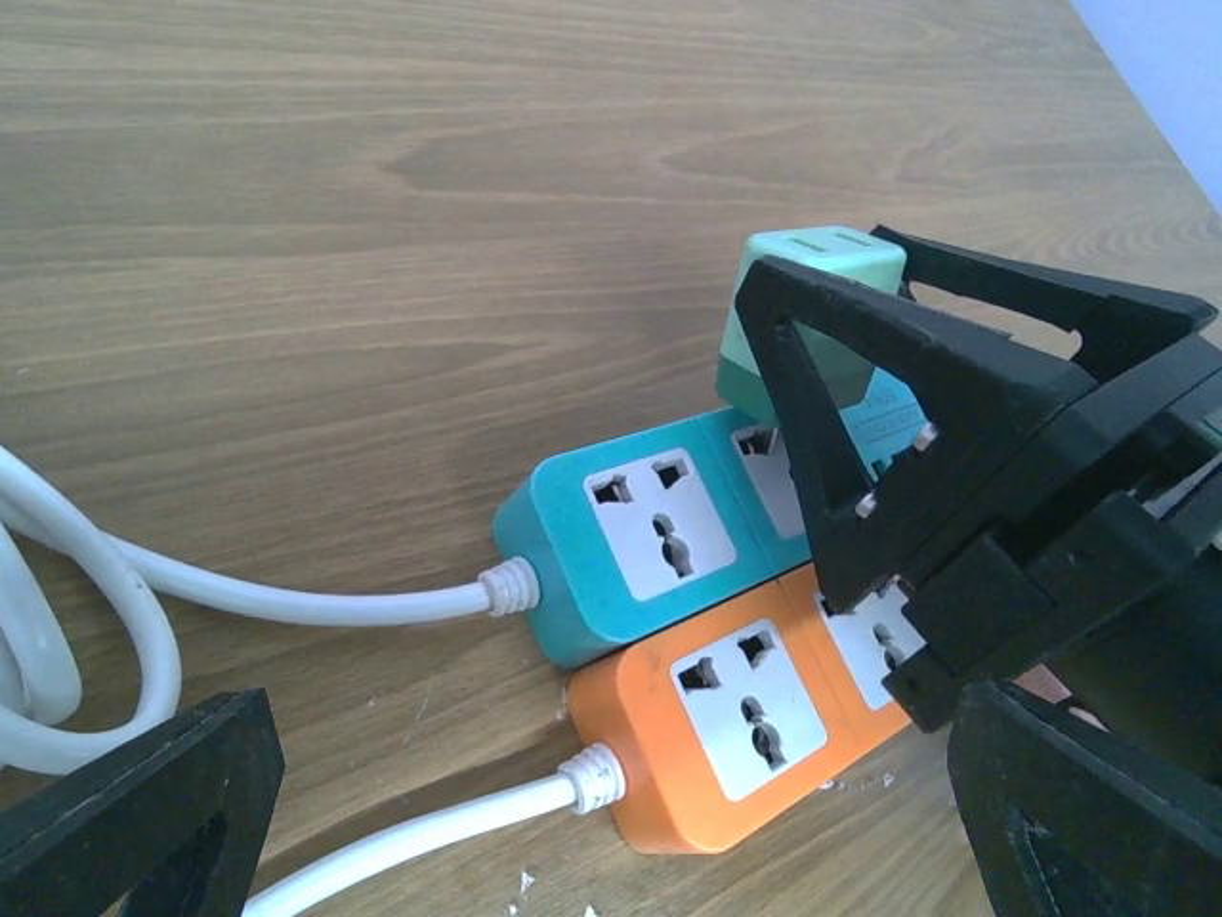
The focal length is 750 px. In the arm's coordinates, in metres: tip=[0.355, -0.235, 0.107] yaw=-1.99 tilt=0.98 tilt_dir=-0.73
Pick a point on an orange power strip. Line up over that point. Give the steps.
Orange power strip: pixel (728, 715)
Going straight down, the gripper lands at: (441, 786)
Offset right in the picture ≈ 0.057 m
Offset up in the picture ≈ 0.014 m
Picture right, in the arm's axes = (cos(yaw), sin(yaw)) = (cos(-1.99), sin(-1.99)) = (-0.407, -0.913)
Picture up, in the arm's axes = (-sin(yaw), cos(yaw)) = (0.913, -0.407)
Move = offset right · picture right + offset up · picture up = 0.057 · (-0.407, -0.913) + 0.014 · (0.913, -0.407) = (-0.010, -0.058) m
Target = tip + move = (0.355, -0.235) + (-0.010, -0.058) = (0.345, -0.293) m
Distance to move = √((-0.010)² + (-0.058)²) = 0.059 m
Lined up already (within 0.02 m)? 0.059 ≥ 0.02, so no
